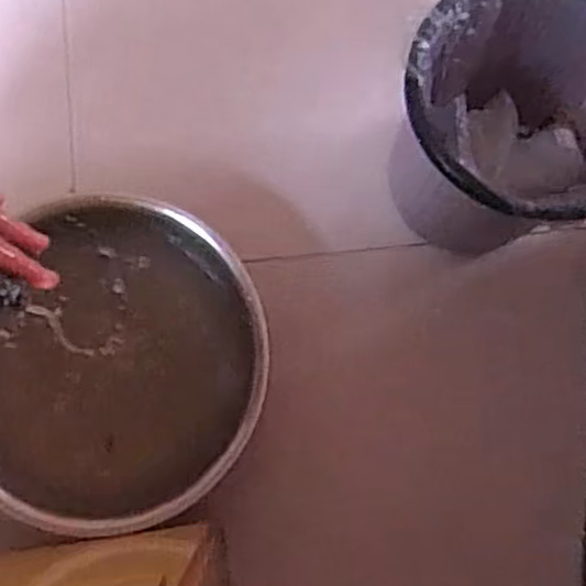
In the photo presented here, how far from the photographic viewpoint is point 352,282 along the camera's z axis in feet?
3.404

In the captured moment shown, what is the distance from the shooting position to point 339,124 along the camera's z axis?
103.1 cm

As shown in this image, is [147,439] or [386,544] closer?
[147,439]

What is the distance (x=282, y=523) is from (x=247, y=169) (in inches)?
19.85

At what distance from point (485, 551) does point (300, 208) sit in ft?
1.751

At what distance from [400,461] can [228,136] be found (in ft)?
1.703

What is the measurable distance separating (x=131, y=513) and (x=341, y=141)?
1.761 ft

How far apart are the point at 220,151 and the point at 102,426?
394 millimetres

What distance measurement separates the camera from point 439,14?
774 millimetres

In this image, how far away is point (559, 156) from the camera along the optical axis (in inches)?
36.54

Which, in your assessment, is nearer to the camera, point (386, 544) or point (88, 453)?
point (88, 453)

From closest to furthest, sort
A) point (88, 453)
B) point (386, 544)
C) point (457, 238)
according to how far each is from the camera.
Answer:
point (88, 453), point (457, 238), point (386, 544)

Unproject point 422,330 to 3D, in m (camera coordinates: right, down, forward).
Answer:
(0.175, 0.050, 1.078)

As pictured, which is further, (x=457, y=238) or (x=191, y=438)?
(x=457, y=238)

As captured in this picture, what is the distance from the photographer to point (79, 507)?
2.707 feet

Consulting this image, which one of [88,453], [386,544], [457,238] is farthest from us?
[386,544]

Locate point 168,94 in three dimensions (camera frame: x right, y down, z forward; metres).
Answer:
(-0.167, -0.268, 1.029)

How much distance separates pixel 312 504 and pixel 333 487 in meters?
0.038

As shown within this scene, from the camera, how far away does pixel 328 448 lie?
1126 mm

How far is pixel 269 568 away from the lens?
1.119m

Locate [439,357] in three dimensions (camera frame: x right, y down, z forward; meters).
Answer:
(0.200, 0.089, 1.097)

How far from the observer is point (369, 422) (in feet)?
3.677

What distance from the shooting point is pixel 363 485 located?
44.68 inches
